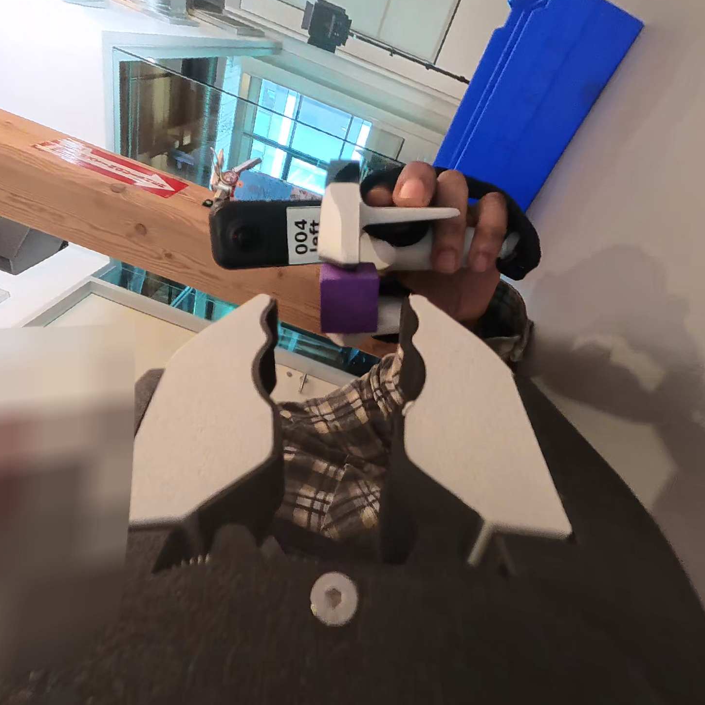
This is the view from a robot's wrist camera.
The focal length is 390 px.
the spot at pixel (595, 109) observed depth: 39.1 cm
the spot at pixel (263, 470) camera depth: 7.1 cm
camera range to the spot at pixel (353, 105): 432.1 cm
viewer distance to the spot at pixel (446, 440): 7.7 cm
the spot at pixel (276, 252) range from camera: 26.5 cm
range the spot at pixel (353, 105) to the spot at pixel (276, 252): 491.3 cm
